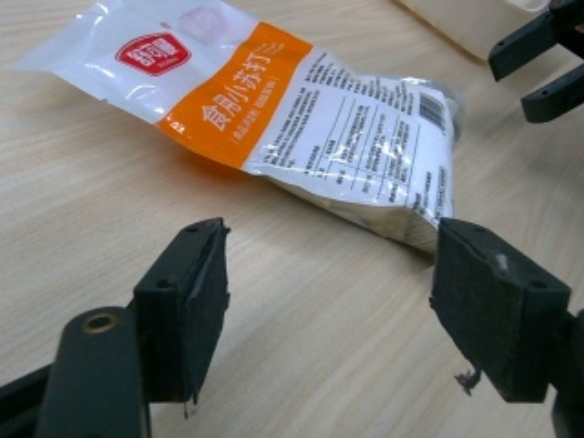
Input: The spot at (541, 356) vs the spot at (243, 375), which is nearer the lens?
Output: The spot at (541, 356)
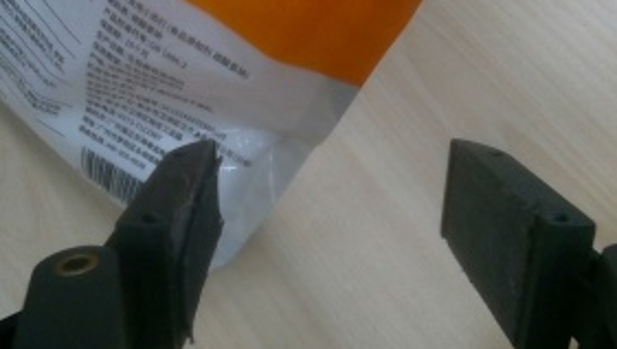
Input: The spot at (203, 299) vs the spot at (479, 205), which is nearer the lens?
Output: The spot at (479, 205)
